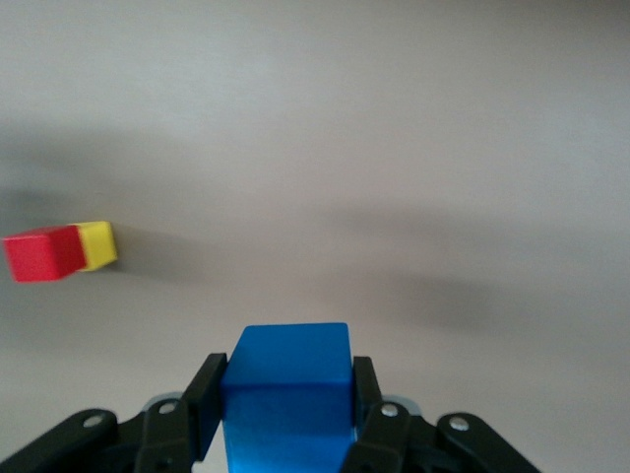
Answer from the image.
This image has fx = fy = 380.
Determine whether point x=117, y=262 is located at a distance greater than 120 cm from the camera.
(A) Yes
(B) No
B
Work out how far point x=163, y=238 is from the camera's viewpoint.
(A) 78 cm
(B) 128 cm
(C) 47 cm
C
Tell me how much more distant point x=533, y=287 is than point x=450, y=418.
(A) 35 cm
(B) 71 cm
A
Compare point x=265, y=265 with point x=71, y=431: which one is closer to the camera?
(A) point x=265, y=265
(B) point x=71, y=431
B
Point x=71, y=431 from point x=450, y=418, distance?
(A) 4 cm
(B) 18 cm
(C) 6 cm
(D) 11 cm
D
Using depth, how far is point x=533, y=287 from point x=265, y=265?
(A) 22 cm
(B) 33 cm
B
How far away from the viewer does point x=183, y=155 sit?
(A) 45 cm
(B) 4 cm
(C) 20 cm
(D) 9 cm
A
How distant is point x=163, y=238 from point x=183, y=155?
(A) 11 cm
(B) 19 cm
A
